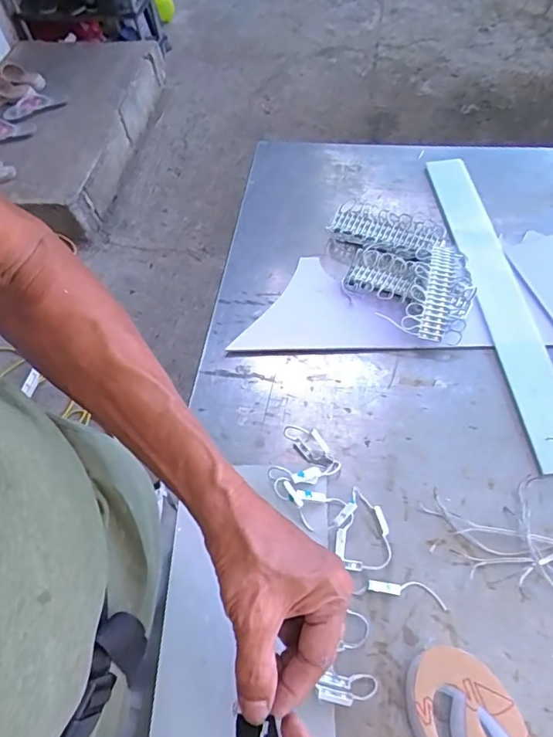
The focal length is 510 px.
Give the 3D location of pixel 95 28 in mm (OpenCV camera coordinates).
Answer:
(-776, -1455, 2199)

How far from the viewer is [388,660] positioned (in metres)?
0.407

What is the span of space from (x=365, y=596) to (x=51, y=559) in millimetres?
273

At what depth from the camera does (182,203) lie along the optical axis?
1.798 m

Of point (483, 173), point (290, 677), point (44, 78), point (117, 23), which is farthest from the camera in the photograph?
point (117, 23)

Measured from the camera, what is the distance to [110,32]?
7.556 ft

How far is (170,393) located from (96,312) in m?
0.071

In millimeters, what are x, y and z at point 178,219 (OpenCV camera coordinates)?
(-337, -513, 1772)

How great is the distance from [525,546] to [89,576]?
0.356m

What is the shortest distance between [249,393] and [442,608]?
10.63 inches

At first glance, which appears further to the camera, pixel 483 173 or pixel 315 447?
pixel 483 173

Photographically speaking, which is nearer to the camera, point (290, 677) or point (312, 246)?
point (290, 677)

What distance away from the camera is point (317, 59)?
2465 mm

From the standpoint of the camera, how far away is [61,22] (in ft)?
7.192

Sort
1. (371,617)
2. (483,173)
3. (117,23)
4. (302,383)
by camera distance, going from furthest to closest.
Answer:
(117,23) → (483,173) → (302,383) → (371,617)

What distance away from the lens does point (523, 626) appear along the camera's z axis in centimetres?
41.3

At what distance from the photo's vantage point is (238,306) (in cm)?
61.0

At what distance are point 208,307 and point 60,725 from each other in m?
1.453

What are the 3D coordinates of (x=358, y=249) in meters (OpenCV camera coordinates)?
(0.102, -0.149, 0.640)

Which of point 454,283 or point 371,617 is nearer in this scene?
point 371,617

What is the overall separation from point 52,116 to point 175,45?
0.868 metres

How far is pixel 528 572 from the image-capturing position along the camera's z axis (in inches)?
16.66

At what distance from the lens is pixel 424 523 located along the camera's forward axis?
46.0cm
